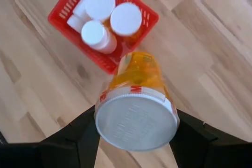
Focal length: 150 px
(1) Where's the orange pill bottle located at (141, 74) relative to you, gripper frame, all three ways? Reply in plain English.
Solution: 2 mm to the right, 29 mm up and 9 mm back, relative to the hand.
